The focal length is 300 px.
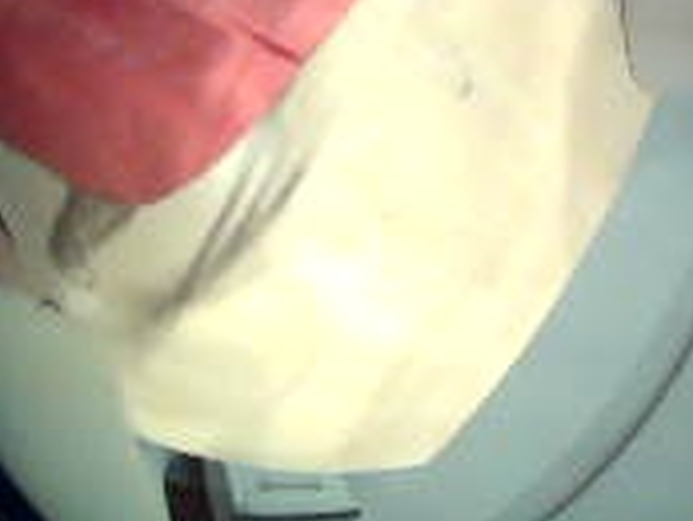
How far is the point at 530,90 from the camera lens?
159 mm

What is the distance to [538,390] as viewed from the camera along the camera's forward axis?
0.650 m

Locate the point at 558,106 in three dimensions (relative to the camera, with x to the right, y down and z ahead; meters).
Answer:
(0.164, -0.113, 0.172)

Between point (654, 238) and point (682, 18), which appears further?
point (654, 238)

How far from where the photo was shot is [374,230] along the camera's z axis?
18.0 cm

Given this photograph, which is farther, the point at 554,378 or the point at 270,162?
the point at 554,378

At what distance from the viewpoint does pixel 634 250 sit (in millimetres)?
514

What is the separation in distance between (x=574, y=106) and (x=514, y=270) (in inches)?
6.17

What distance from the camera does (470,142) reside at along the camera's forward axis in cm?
16.7

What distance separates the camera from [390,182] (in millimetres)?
167

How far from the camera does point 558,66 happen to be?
6.05 inches

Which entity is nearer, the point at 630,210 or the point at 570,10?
the point at 570,10

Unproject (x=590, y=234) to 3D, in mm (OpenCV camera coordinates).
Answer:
(269, -9, 270)

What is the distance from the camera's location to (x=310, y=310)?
0.195m

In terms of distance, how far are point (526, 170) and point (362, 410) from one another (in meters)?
0.242

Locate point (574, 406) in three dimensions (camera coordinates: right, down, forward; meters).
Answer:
(0.475, 0.390, 0.573)

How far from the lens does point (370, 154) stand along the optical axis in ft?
0.508

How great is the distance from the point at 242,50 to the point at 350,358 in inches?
8.00

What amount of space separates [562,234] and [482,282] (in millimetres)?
106

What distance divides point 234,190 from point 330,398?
0.569 ft

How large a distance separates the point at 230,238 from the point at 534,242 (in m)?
0.236
